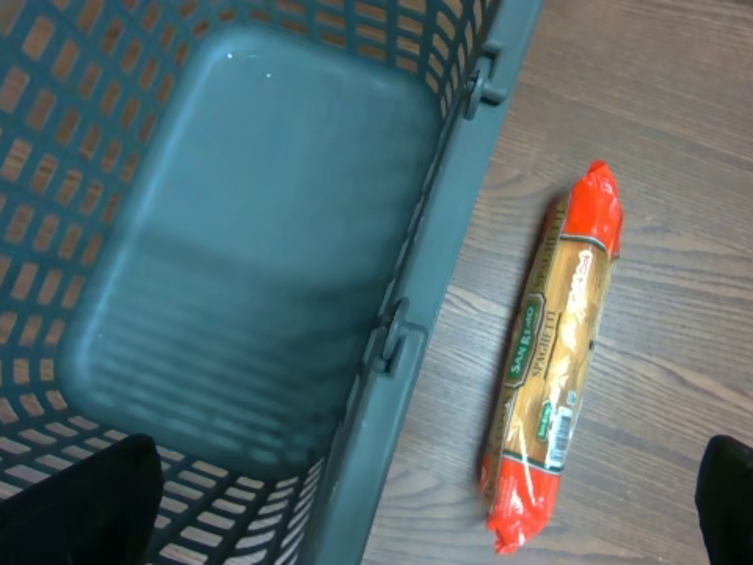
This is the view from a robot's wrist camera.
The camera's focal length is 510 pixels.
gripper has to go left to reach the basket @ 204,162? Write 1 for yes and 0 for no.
1
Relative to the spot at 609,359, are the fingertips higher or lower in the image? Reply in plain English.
In the image, the fingertips appear lower than the spot at 609,359.
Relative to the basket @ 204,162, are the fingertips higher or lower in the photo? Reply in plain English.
In the photo, the fingertips appear lower than the basket @ 204,162.
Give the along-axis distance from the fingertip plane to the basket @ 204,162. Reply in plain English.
The along-axis distance from the fingertips to the basket @ 204,162 works out to 14.6 in.
